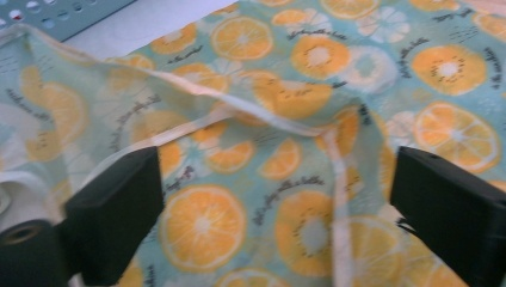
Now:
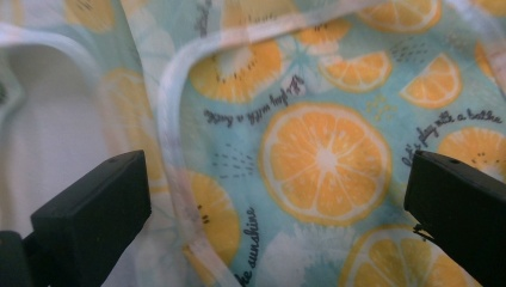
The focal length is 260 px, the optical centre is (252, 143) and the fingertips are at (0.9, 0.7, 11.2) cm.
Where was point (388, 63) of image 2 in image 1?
[251, 149]
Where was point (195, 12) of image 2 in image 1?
[109, 137]
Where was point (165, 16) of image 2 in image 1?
[87, 145]
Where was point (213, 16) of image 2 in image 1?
[123, 137]
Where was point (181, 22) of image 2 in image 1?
[100, 146]
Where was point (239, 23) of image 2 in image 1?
[145, 136]
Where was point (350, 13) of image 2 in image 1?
[228, 115]
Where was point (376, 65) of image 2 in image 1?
[243, 151]
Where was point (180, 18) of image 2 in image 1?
[98, 144]
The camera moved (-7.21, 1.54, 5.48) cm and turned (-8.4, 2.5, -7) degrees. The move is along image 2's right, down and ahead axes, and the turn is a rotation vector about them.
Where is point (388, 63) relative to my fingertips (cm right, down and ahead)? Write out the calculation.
In image 1: (251, 149)
Lens distortion: small
Corrected for the turn = (251, 149) rotated by (8.4, -2.5, 7) degrees = (241, 110)
Parallax in x = 241 - 388 = -147 px
Pixels from centre = 241 - 252 = -11 px
Depth = (focal length * move right - pixels from centre * move ahead) / parallax = (260 * (-7.21) - (-11) * 5.48) / (-147) = (-1874.6 - (-60.28)) / (-147) = -1814.32 / (-147) = 12.3 cm
Right of the camera = (x - centre x) * depth / focal length = (388 - 252) * 12.3 / 260 = 6.4 cm
Down from the camera = (y - centre y) * depth / focal length = (63 - 143) * 12.3 / 260 = -3.8 cm
Offset = (right, down, depth) - fingertips = (6.4, -3.8, 12.3) - (0.9, 0.7, 11.2) = (5.5, -4.5, 1.1) cm
If I closed now, would that point be between the fingertips? no
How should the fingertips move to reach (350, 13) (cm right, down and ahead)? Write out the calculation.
In image 1: (228, 115)
Lens distortion: small
Corrected for the turn = (228, 115) rotated by (8.4, -2.5, 7) degrees = (222, 72)
Parallax in x = 222 - 350 = -128 px
Pixels from centre = 222 - 252 = -30 px
Depth = (focal length * move right - pixels from centre * move ahead) / parallax = (260 * (-7.21) - (-30) * 5.48) / (-128) = (-1874.6 - (-164.4)) / (-128) = -1710.2 / (-128) = 13.4 cm
Right of the camera = (x - centre x) * depth / focal length = (350 - 252) * 13.4 / 260 = 5.1 cm
Down from the camera = (y - centre y) * depth / focal length = (13 - 143) * 13.4 / 260 = -6.7 cm
Offset = (right, down, depth) - fingertips = (5.1, -6.7, 13.4) - (0.9, 0.7, 11.2) = (4.2, -7.4, 2.2) cm
If I closed now, would that point be between the fingertips? no
